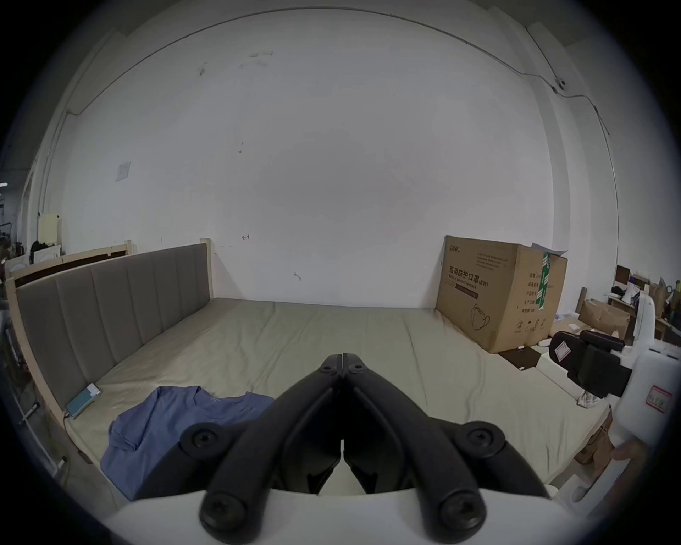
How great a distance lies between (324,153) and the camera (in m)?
1.05

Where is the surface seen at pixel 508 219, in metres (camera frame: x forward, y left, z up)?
(1.194, -1.323, 0.424)

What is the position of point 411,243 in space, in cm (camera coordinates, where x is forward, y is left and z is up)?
(119.1, -44.0, 18.6)

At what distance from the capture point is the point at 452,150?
1.07m

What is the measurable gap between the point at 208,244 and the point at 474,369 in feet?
4.99

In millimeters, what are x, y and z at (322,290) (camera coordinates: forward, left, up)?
(1215, 109, -102)

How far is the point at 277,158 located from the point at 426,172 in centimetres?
92.1

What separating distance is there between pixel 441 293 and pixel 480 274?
1.283 ft

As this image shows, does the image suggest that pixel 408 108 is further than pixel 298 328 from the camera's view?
Yes

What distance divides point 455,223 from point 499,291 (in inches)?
24.80

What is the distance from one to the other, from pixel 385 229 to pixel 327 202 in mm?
374

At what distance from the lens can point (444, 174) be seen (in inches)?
43.60

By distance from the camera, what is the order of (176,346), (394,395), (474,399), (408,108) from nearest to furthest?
(394,395)
(474,399)
(176,346)
(408,108)

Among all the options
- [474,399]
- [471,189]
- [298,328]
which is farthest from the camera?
[471,189]

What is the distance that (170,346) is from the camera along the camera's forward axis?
1.873ft

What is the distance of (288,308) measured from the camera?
1111 mm

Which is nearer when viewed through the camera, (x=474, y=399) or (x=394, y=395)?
(x=394, y=395)

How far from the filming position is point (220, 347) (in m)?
0.65

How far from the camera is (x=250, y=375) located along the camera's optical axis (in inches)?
20.98

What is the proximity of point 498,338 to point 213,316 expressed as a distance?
1377 millimetres

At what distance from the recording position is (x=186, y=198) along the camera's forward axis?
1030mm

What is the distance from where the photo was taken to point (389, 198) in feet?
3.70

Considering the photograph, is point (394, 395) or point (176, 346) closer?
point (394, 395)
